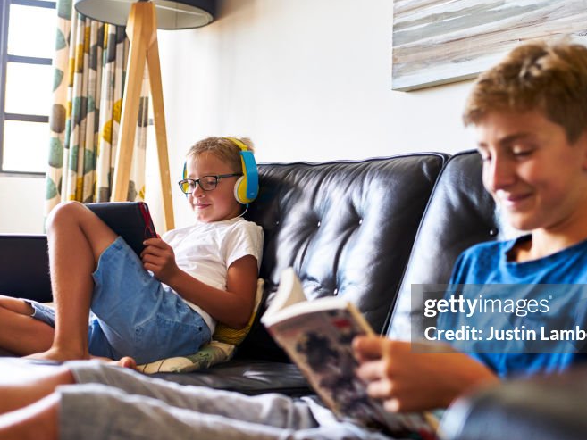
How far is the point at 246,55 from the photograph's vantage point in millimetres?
3019

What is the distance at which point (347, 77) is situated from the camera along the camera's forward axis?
247cm

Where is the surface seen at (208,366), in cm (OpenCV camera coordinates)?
(-19, 33, 171)

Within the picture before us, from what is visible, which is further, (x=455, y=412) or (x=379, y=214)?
(x=379, y=214)

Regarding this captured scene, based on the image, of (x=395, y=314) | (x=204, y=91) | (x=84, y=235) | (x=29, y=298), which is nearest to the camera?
(x=395, y=314)

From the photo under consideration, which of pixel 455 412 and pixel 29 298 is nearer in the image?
pixel 455 412

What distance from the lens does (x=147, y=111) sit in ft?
12.4

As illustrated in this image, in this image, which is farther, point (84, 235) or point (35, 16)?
point (35, 16)

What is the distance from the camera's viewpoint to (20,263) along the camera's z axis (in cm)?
238

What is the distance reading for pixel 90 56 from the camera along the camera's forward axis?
4.00 meters

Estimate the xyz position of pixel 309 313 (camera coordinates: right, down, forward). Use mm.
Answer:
(17, 98, 790)

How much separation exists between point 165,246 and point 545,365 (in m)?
1.03

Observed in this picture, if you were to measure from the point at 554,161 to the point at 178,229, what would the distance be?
1.34m

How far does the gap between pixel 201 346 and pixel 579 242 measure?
3.52 ft

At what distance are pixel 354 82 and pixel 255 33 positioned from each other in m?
0.69

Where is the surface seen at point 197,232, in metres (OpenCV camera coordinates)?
(-0.26, 0.03, 2.07)

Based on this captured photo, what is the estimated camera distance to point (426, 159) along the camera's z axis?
1.69m

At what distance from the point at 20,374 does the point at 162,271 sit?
53 cm

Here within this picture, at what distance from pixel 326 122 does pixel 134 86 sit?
0.90 meters

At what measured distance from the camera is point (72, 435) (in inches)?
29.5

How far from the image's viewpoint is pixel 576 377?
481 millimetres

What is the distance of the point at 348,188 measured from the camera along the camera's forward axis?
1.81 m

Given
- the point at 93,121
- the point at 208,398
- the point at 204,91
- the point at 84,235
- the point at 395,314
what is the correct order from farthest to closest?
the point at 93,121 → the point at 204,91 → the point at 84,235 → the point at 395,314 → the point at 208,398
